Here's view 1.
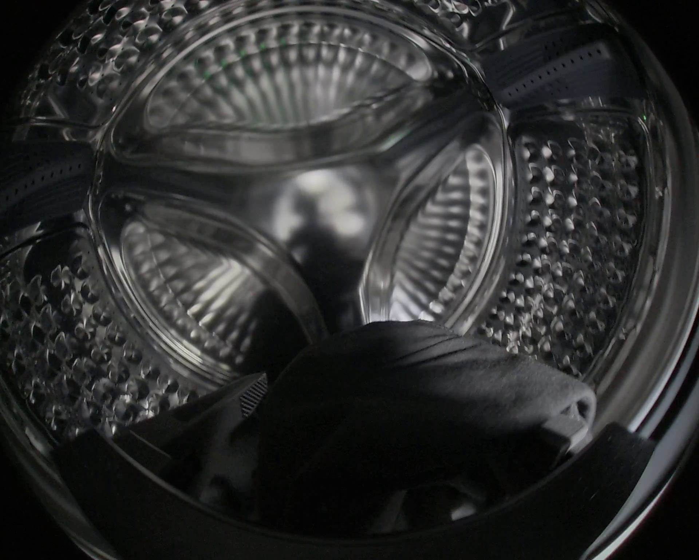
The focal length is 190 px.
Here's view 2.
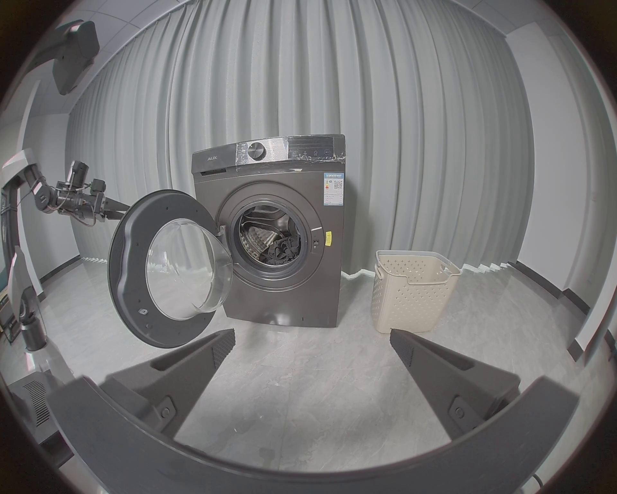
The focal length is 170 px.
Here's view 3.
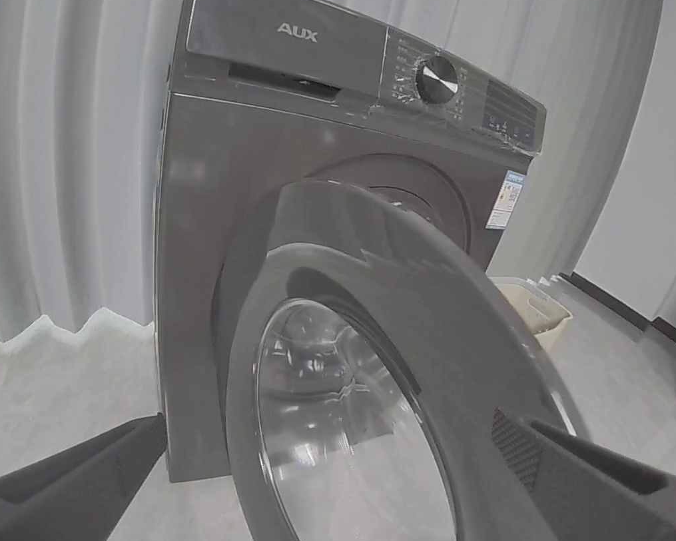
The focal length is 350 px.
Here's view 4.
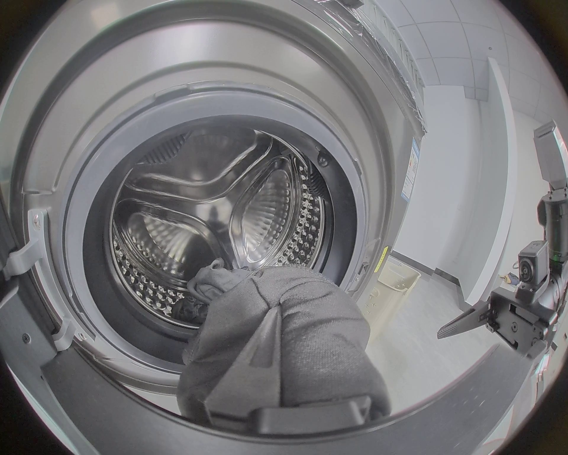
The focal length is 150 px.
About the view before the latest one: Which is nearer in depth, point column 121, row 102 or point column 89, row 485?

That would be point column 89, row 485.

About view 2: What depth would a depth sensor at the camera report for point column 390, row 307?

It's about 26.0 in away.

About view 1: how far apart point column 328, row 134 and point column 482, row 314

I get 10.7 in.

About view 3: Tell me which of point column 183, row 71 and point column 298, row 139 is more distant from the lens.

The more distant is point column 298, row 139.

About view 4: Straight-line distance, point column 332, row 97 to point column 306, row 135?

Just about 2.0 in.

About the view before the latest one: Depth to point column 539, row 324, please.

43.0 in.

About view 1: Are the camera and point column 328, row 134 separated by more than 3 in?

yes

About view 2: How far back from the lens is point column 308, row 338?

I'd say 29.0 in.

